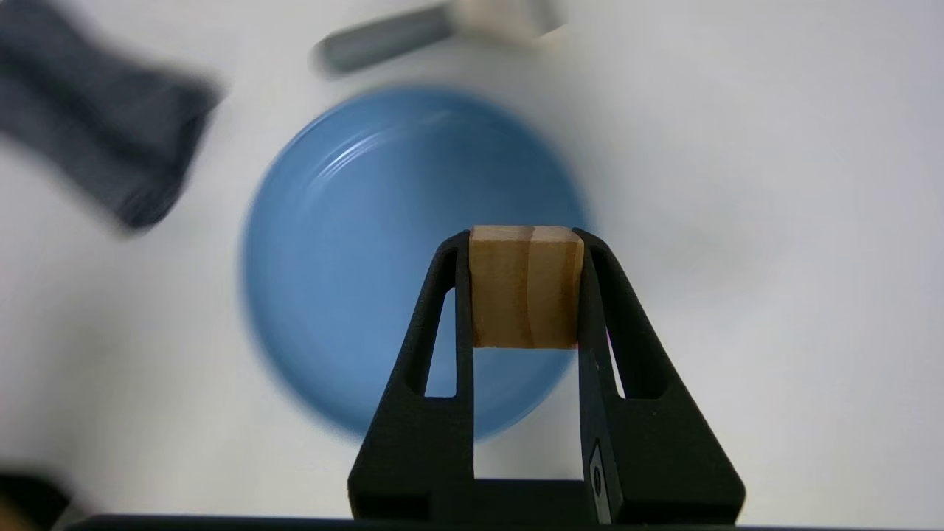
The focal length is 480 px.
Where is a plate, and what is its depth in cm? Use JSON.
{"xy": [346, 244], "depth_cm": 28.7}
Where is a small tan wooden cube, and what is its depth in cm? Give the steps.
Position in the image: (525, 286)
Endpoints: (525, 348), (527, 226)
Apparent size = √((527 - 525)² + (348 - 226)²) = 122 px
True size ≈ 3.0 cm
Distance = focal length · true size / apparent size = 480 · 3.0 / 122 = 11.8 cm
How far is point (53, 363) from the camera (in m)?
0.310
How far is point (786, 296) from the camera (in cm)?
26.1
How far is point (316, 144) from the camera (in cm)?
27.4
